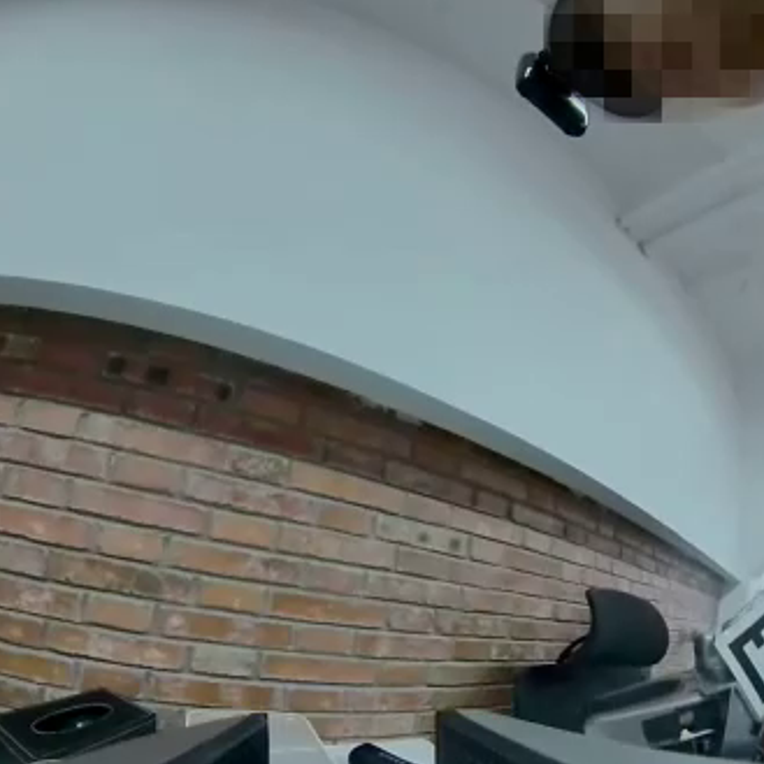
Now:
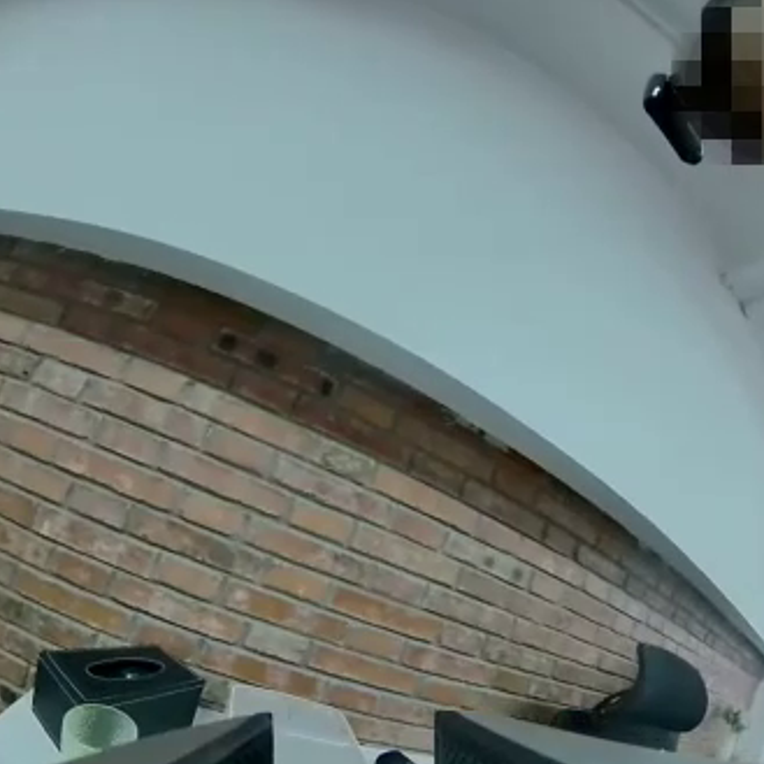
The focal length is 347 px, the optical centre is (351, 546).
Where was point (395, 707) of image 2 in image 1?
[360, 699]
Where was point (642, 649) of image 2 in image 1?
[593, 593]
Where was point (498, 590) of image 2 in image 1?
[438, 564]
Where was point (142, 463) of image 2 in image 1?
[51, 505]
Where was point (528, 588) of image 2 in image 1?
[468, 556]
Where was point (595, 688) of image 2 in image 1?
[556, 639]
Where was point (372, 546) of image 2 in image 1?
[301, 545]
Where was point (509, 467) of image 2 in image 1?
[426, 441]
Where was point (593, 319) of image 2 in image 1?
[487, 280]
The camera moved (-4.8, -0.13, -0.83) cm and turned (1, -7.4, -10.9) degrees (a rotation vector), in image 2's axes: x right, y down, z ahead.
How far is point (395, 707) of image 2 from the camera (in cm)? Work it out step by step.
Match in image 1: (360, 699)
Lens distortion: too large to triangulate
Estimated depth ≈ 66.5 cm
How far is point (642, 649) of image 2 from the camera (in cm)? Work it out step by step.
Match in image 1: (593, 593)
Lens distortion: too large to triangulate
Estimated depth ≈ 56.1 cm
